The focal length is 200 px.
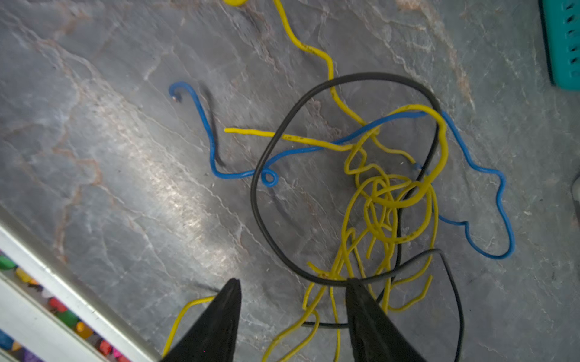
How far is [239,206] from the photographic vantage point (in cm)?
13.5

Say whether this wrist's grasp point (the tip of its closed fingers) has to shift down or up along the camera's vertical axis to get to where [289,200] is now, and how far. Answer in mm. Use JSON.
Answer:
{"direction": "up", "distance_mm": 33}

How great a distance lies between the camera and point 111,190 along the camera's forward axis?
115 millimetres

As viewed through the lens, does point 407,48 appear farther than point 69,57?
Yes

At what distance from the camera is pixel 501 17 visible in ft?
0.55

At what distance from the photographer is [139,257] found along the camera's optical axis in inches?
4.87

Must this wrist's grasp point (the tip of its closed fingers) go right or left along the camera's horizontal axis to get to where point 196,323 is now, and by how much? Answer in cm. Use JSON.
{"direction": "left", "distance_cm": 3.1}

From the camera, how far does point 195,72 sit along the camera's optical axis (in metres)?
0.12

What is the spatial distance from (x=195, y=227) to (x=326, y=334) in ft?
0.45

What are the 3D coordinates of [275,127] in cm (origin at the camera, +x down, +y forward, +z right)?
(-2.8, 13.3, -1.2)

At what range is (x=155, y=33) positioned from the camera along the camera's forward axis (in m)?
0.11

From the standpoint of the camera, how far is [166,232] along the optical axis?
12.5 centimetres

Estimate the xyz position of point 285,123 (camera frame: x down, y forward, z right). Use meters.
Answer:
(-0.030, 0.128, -0.005)

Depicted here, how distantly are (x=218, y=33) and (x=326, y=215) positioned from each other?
0.13 metres

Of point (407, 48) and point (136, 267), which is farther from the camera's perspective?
point (407, 48)

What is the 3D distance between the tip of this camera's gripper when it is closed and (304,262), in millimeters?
62

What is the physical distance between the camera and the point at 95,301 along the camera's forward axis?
0.402 feet

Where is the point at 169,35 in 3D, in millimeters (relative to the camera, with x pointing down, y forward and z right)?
(-71, 111, -68)

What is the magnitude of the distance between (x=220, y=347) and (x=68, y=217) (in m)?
0.11

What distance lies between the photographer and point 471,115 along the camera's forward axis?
0.17 metres

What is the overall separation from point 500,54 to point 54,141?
0.32 m

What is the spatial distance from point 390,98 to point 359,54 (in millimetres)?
38

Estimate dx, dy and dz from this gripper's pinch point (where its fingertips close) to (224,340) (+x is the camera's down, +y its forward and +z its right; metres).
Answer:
(0.012, -0.014, -0.026)

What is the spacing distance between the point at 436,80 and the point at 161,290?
0.797ft

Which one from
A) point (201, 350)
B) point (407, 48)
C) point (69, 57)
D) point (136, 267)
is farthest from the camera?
point (407, 48)

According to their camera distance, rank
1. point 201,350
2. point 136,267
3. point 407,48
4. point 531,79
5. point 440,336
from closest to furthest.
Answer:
point 201,350
point 136,267
point 407,48
point 531,79
point 440,336
